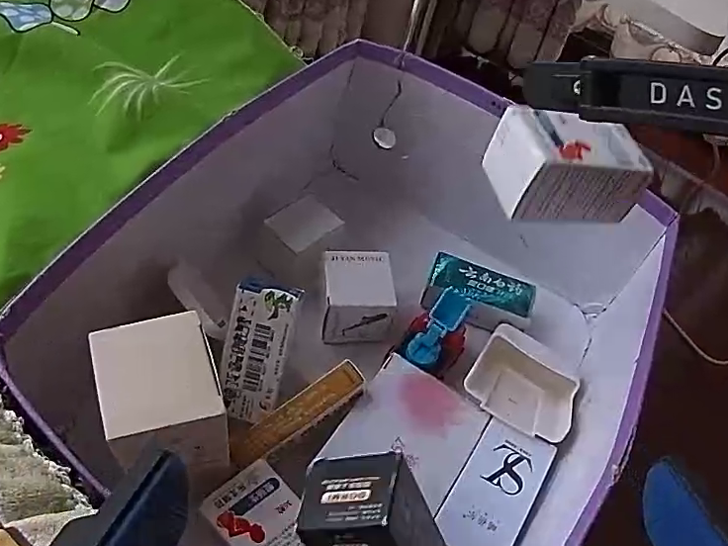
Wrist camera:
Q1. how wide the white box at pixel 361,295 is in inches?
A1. 1.6

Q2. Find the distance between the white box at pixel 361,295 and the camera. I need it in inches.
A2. 13.8

